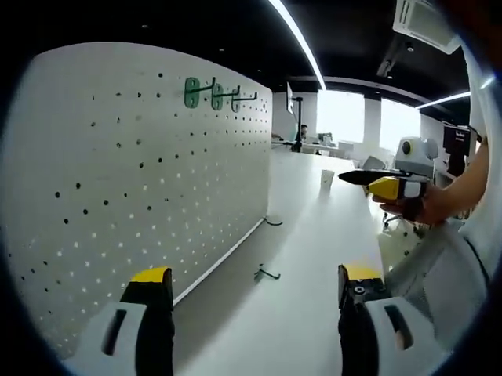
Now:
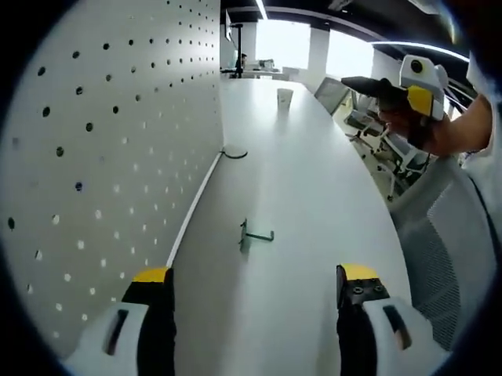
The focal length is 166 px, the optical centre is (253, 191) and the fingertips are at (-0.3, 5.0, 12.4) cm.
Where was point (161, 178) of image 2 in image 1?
[206, 228]
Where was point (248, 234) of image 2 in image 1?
[262, 270]
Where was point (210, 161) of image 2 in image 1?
[252, 224]
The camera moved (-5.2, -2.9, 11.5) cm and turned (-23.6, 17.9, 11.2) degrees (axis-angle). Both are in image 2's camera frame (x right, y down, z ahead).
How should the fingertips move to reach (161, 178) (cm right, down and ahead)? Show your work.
Same point in image 1: (206, 228)
Lens distortion: too large to triangulate
Depth by eye ~ 15.3 cm
Right of the camera ~ -9.6 cm
Down from the camera ~ -1.3 cm
From the fingertips = (right, down, depth) - fingertips = (-9.6, -1.3, 15.3) - (-0.3, 5.0, 12.4) = (-9.3, -6.3, 2.9) cm
Between the fingers? no
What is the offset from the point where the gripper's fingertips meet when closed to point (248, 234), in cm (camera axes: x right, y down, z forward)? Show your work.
Same point in image 1: (262, 270)
Lens distortion: too large to triangulate
Depth by eye ~ 20.7 cm
Right of the camera ~ -0.7 cm
Down from the camera ~ 5.5 cm
From the fingertips = (right, down, depth) - fingertips = (-0.7, 5.5, 20.7) - (-0.3, 5.0, 12.4) = (-0.4, 0.5, 8.3) cm
Between the fingers? no
